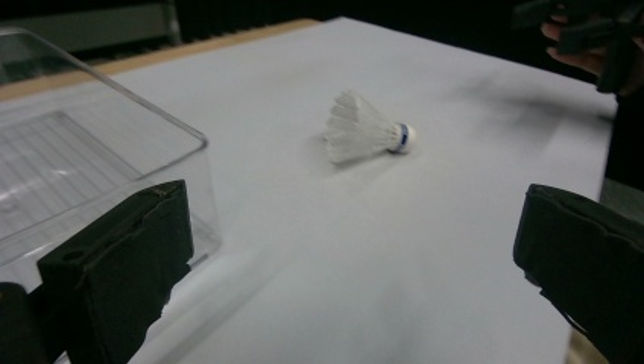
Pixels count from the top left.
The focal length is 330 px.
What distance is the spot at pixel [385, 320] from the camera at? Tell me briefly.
The estimated depth of the spot at pixel [385, 320] from the camera is 7.1 inches.
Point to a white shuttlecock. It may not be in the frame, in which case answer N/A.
[366, 135]
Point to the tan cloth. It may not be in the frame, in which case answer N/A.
N/A
